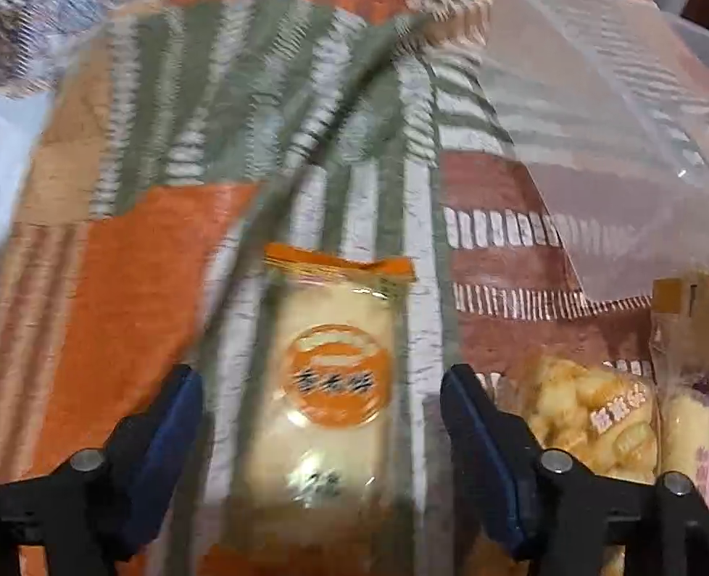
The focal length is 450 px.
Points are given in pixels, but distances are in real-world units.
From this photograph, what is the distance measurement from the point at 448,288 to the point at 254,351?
0.072 metres

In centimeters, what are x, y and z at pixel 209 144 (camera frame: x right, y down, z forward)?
(-5.9, -5.9, 17.0)

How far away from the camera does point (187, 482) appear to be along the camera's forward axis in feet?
0.439

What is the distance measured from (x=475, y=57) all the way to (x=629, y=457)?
0.235m

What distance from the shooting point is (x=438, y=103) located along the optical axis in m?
0.200

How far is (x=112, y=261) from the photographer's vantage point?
0.592ft

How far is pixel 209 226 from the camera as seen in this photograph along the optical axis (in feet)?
0.506

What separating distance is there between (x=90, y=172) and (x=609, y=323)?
26.5 centimetres

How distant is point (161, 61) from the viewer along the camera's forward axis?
0.674 ft

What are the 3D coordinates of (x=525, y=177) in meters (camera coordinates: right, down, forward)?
(0.078, -0.049, 0.188)

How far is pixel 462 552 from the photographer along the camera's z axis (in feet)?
0.355

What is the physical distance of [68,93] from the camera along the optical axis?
0.212m

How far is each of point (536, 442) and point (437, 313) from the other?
0.072m

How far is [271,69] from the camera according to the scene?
18.0 centimetres

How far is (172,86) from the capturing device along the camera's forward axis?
0.201 m

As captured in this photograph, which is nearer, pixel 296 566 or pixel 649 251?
pixel 296 566

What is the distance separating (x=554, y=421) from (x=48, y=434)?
0.621 feet

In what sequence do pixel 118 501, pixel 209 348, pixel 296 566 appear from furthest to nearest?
pixel 209 348
pixel 296 566
pixel 118 501

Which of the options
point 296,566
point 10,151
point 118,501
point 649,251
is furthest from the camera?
point 10,151

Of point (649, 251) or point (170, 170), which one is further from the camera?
point (170, 170)

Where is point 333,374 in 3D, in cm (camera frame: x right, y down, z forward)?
(-0.5, 2.3, 11.7)

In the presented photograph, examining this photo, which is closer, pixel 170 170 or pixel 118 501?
pixel 118 501

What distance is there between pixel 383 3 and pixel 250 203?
263 mm
